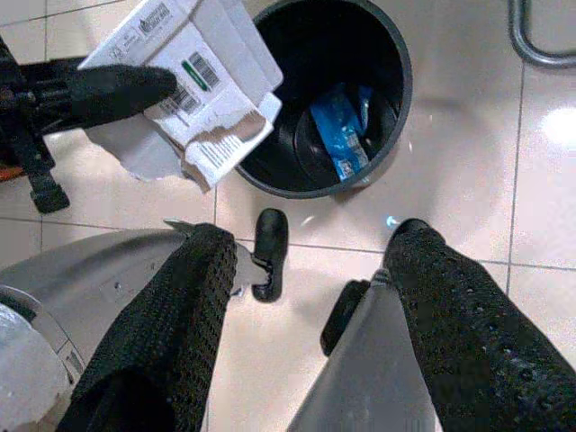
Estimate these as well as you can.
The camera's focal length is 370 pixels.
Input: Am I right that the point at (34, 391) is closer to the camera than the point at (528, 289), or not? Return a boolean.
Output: True
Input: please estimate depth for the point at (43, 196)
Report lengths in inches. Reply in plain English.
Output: Looks like 7.0 in.
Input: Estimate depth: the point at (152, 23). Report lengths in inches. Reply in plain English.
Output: 7.4 in from the camera.
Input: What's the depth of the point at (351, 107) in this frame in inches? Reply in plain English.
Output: It's 25.9 in away.
